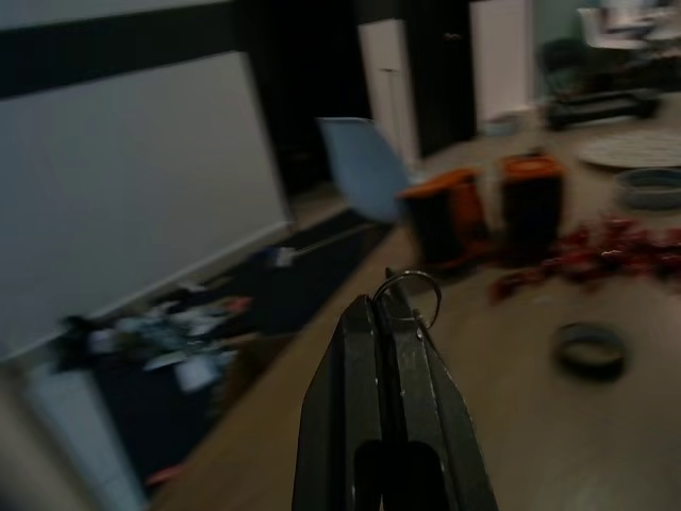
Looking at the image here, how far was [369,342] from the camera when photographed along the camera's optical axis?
85 mm

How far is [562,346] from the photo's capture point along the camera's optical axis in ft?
1.038

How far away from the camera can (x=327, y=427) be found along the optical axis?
71 mm

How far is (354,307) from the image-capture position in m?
0.100

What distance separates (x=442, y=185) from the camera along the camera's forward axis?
41.6cm

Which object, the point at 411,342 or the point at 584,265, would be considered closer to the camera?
the point at 411,342

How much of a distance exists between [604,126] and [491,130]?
20.1 cm

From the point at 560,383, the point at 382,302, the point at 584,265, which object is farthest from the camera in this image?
the point at 584,265

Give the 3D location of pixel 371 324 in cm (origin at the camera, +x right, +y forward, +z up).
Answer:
(0.6, 9.2, -1.5)

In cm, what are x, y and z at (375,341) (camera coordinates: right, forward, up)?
(0.6, 8.6, -1.7)

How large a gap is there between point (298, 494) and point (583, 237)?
45.6 centimetres

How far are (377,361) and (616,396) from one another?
0.858 ft

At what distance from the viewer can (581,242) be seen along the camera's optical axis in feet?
1.423

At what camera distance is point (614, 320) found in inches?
13.09

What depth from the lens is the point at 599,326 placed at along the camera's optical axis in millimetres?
331

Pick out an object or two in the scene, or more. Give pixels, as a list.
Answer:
- thin metal key ring [410,293]

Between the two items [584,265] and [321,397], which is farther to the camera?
[584,265]

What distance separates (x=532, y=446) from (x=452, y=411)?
0.731 ft
